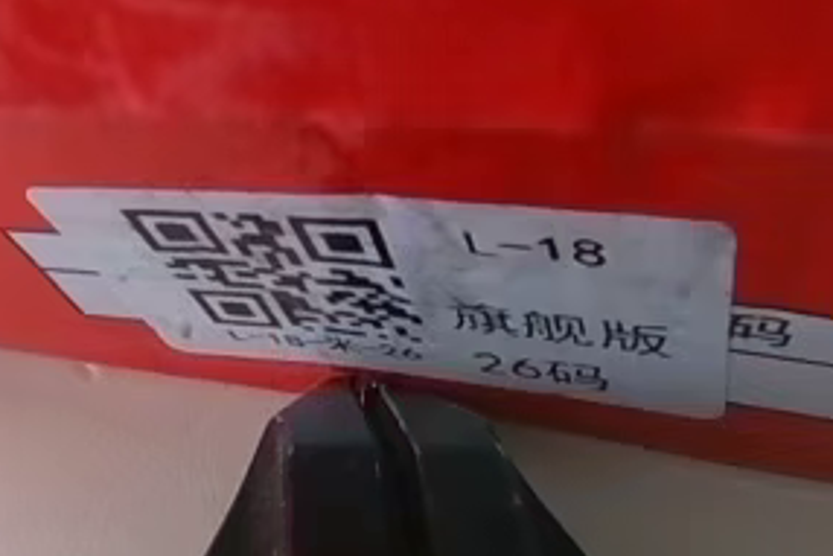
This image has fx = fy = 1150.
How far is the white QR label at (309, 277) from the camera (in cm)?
8.1
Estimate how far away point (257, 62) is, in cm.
6.3
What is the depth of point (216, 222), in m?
0.07
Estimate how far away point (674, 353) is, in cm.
7.5
